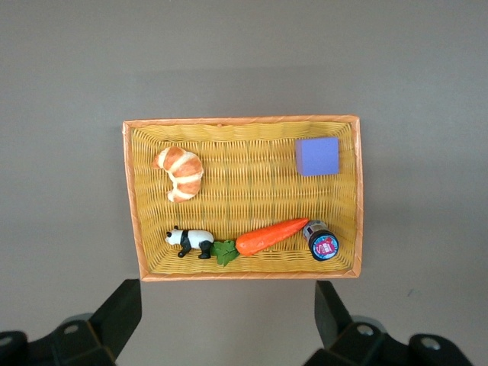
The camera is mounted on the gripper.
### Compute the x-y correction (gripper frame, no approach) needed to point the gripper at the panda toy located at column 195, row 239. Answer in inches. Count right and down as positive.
[-3, 3]

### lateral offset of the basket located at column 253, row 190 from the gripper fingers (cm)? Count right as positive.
2

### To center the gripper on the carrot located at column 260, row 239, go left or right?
right

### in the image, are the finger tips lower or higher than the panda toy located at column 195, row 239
lower

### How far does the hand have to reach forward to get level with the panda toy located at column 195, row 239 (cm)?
38

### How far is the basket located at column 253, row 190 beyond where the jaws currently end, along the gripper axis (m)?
0.40

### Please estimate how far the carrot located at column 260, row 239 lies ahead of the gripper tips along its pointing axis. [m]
0.37

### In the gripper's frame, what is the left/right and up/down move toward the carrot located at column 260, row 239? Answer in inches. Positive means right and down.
[1, 3]

